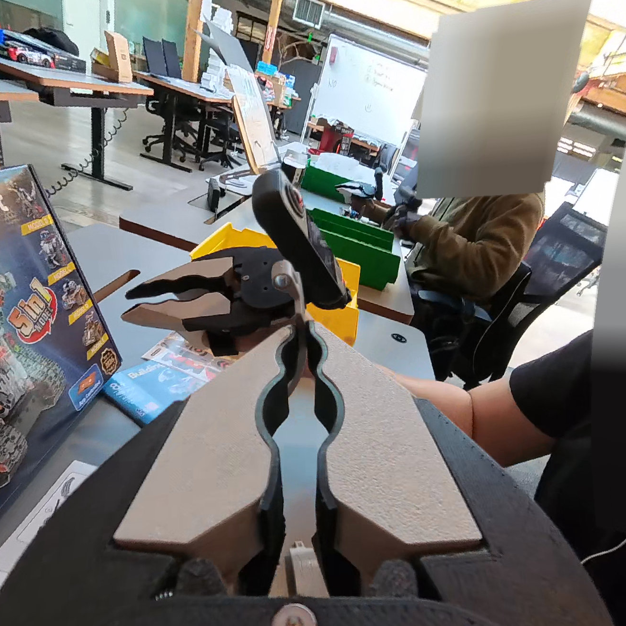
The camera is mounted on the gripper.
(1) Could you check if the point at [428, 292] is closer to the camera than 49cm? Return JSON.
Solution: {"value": false}
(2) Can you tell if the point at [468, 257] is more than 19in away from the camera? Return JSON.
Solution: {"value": true}
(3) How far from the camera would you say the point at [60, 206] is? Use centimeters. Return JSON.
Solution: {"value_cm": 260.5}
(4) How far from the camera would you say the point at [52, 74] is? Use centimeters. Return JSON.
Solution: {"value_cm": 218.1}
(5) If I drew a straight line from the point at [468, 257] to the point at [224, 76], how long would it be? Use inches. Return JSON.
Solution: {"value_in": 195.0}
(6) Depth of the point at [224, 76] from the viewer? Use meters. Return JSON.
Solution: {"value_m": 5.048}
